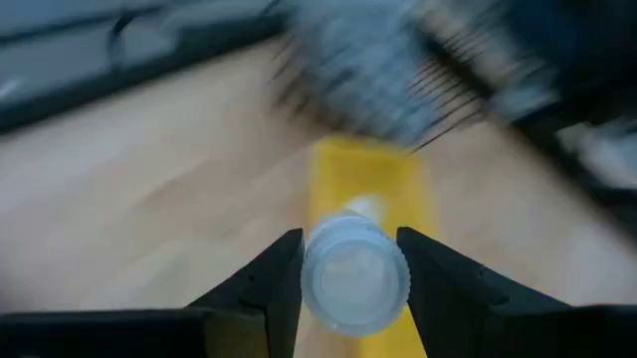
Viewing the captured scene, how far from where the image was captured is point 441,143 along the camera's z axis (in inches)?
16.79

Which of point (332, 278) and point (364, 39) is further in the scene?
point (364, 39)

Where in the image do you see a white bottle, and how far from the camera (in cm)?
(353, 273), 9.3 cm

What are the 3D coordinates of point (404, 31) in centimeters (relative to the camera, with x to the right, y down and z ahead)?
(10.2, -18.5, 39.1)

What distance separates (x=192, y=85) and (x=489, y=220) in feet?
1.241

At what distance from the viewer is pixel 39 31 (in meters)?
0.318

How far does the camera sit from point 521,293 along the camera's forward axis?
0.061 m

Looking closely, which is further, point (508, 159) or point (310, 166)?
point (508, 159)

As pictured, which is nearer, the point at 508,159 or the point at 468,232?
the point at 468,232

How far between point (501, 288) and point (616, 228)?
0.549 m

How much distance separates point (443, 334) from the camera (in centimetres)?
7.4

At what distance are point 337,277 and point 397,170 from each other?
0.918 ft

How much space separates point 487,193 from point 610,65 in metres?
0.243

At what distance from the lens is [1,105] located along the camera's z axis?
0.894 feet

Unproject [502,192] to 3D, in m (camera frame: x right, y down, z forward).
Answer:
(0.236, 0.013, 0.418)

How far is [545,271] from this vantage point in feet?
1.239

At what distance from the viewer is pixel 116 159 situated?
287 millimetres

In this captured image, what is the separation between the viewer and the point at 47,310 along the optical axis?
0.224 metres
